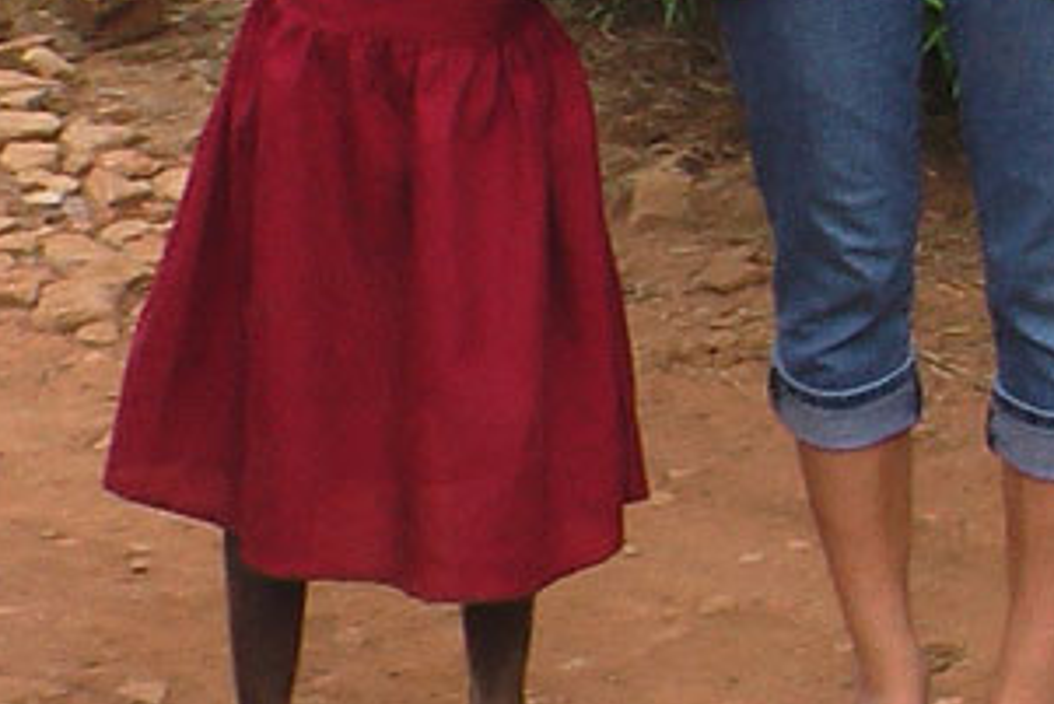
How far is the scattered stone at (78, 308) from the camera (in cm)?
459.8
